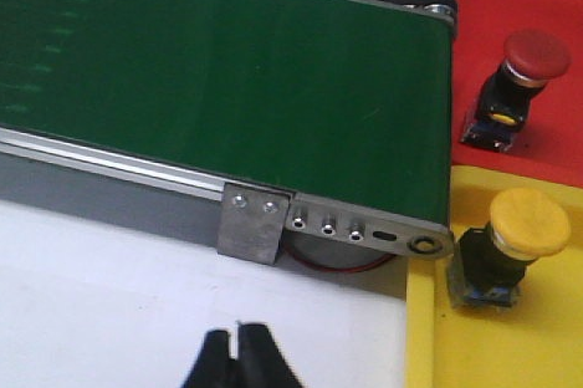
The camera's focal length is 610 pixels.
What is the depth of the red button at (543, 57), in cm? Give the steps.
Physical span ≈ 3.7 cm
Opposite edges: (506, 39), (566, 69)
Apparent span = √((566 − 506)² + (69 − 39)²) = 67 px
Distance = focal length × physical span ÷ apparent span = 610 × 3.7 ÷ 67 = 33.7 cm
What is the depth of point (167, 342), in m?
0.33
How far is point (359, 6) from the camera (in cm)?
37.5
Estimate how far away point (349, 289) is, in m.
0.35
